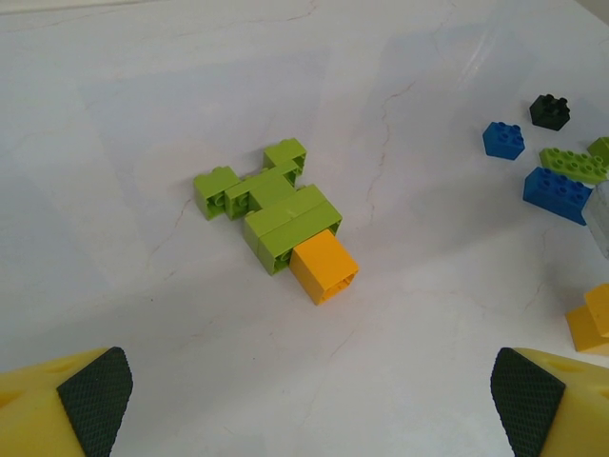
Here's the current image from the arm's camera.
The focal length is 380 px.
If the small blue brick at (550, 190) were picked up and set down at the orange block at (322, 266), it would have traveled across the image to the left.
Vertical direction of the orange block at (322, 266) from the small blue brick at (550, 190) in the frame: down
